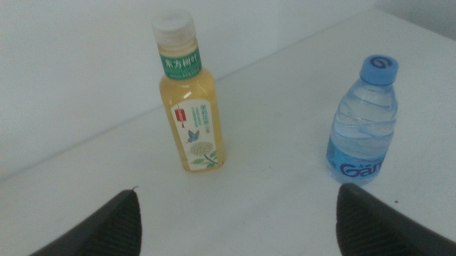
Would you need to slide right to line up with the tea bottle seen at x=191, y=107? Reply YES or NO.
NO.
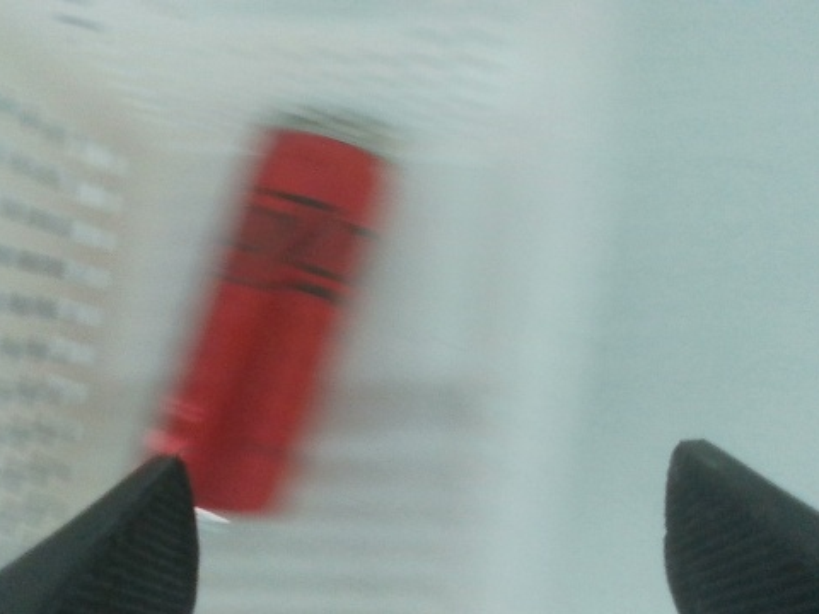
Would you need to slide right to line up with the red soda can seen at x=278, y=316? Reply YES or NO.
NO.
